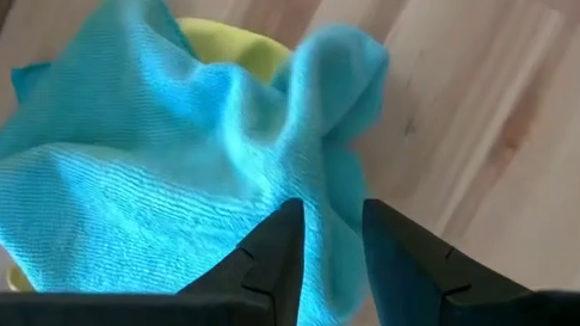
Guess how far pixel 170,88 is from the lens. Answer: 165 millimeters.
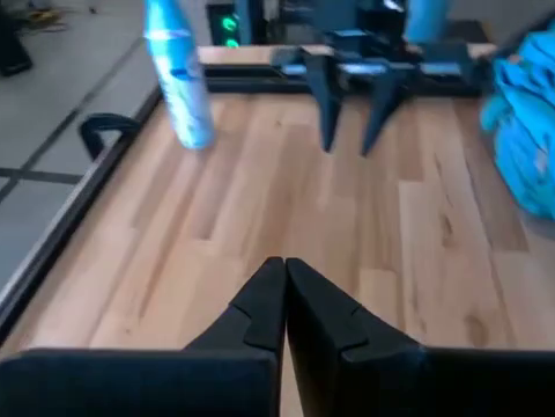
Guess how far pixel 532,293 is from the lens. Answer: 386 millimeters.
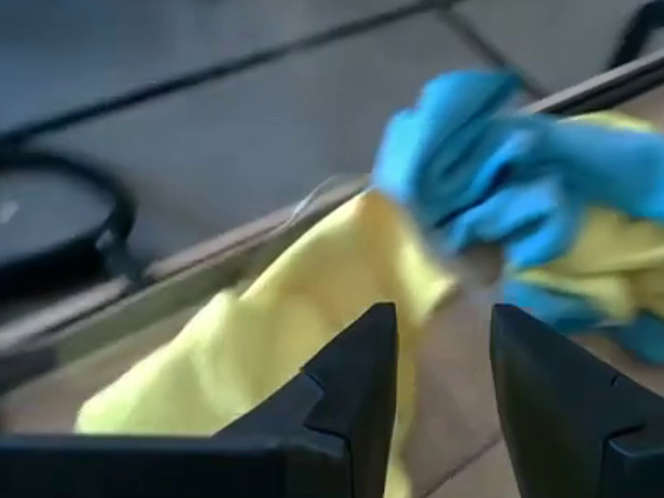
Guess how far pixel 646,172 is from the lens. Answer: 351 millimeters.
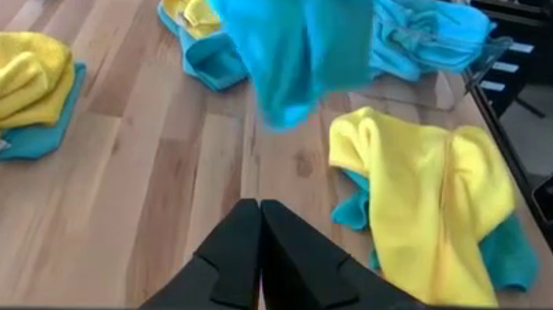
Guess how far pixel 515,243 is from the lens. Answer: 440 millimeters.
